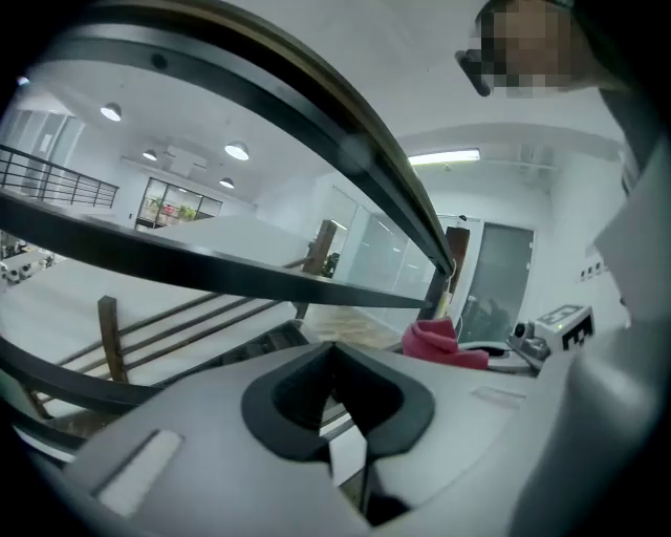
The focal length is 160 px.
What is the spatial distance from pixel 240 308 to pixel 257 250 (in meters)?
0.57

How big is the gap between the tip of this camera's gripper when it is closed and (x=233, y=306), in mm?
1505

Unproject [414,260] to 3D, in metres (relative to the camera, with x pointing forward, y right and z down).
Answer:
(2.561, 1.437, -0.115)

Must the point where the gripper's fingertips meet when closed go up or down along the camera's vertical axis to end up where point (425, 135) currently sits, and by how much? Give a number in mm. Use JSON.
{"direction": "up", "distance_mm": 1106}

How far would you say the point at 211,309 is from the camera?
1165mm

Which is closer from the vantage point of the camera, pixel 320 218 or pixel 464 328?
pixel 464 328

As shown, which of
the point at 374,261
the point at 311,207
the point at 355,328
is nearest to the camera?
the point at 355,328

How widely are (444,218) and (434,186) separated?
72.5cm

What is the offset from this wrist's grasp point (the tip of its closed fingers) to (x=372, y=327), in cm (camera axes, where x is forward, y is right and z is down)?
(217.5, 61.5, 87.2)

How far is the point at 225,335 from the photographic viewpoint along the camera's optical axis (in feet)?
4.14

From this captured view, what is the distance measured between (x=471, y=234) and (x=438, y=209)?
721 mm

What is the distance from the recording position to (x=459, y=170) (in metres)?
2.15

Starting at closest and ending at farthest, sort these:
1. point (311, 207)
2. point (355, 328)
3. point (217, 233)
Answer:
point (217, 233)
point (355, 328)
point (311, 207)

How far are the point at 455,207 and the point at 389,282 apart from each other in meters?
1.77

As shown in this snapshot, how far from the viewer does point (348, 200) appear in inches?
124.80

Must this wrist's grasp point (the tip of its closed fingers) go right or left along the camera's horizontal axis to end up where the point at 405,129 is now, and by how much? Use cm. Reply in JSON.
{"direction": "right", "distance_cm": 63.4}

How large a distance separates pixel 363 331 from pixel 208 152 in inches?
245.80

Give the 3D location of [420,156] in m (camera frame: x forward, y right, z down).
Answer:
(1.867, 1.309, -1.627)

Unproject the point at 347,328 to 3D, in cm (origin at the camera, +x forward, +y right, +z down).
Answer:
(193.5, 20.0, 78.7)

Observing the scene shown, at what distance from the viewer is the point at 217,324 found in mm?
1212

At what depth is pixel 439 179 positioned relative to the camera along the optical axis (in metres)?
2.41

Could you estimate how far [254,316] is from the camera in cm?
142.0

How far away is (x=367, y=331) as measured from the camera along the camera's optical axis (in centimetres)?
204.8

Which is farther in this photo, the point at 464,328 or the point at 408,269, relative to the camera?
the point at 408,269

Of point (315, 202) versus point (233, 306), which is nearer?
point (233, 306)

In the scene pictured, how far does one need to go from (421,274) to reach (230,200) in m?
6.55

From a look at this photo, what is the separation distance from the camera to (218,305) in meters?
1.20
